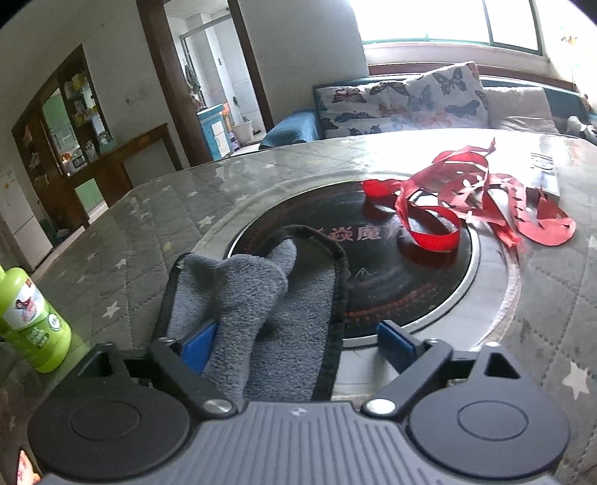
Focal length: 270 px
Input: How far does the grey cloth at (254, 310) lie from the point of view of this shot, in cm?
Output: 15.1 centimetres.
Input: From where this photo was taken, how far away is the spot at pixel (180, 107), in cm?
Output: 190.0 centimetres.
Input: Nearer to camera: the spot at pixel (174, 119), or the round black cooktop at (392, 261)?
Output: The round black cooktop at (392, 261).
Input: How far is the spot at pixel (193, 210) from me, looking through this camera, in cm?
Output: 36.3 centimetres.
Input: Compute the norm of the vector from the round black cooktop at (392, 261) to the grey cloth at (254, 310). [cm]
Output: 10.9 centimetres.
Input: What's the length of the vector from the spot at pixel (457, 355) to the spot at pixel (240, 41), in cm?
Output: 214.0 centimetres.
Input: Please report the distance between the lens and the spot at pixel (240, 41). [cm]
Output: 147.7 centimetres.
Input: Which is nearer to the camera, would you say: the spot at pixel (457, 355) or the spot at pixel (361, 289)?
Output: The spot at pixel (457, 355).
